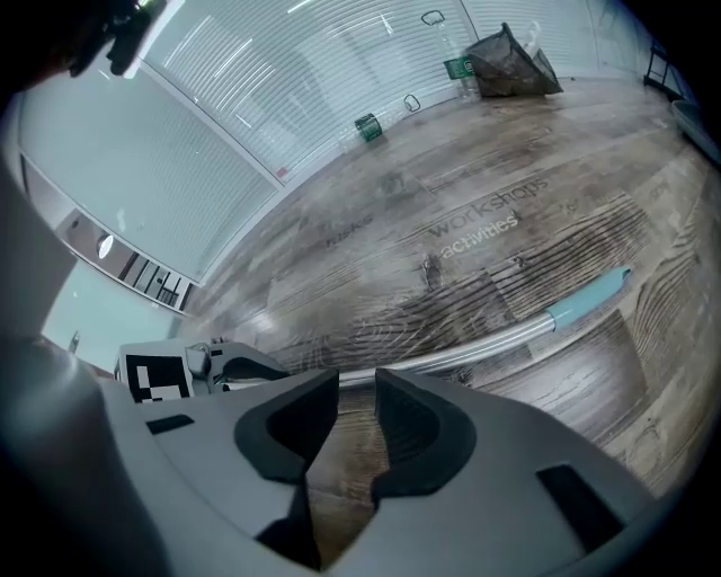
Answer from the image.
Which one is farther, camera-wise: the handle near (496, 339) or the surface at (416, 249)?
It would be the surface at (416, 249).
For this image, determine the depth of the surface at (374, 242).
25.6 centimeters from the camera.
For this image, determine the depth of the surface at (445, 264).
18.1 centimeters.
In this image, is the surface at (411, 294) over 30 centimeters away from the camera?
Nope
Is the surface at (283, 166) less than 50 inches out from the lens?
Yep
